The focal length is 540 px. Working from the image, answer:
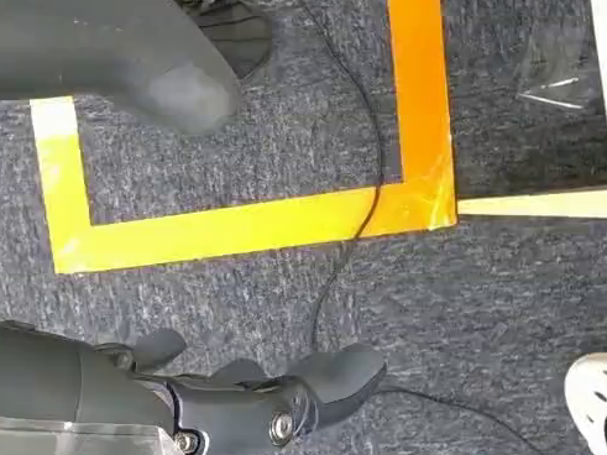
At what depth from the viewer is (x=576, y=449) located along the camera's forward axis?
71.7 centimetres

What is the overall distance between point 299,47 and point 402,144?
0.595 ft

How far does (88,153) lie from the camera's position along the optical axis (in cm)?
71.3

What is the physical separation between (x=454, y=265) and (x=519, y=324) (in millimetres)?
111

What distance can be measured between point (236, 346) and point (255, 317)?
49 millimetres

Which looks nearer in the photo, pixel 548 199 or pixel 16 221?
pixel 548 199

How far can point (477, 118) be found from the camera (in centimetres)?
69.9

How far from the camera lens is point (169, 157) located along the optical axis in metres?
0.710

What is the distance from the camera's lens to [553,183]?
2.300ft

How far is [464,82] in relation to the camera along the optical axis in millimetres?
697

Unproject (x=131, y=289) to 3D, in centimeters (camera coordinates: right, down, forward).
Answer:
(-23.9, 8.7, 72.0)

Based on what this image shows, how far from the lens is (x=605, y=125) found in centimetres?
69.7

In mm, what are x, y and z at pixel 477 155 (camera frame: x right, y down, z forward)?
(216, -91, 702)

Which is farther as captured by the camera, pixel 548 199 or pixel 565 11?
pixel 565 11

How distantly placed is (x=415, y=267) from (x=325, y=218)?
132 mm

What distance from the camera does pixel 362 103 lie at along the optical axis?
27.59 inches

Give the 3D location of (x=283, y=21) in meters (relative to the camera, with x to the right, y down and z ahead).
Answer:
(-0.027, -0.266, 0.697)

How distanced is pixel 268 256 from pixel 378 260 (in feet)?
0.471

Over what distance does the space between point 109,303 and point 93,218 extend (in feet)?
0.398

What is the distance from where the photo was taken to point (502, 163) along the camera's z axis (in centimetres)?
70.2

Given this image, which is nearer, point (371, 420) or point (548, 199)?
point (548, 199)
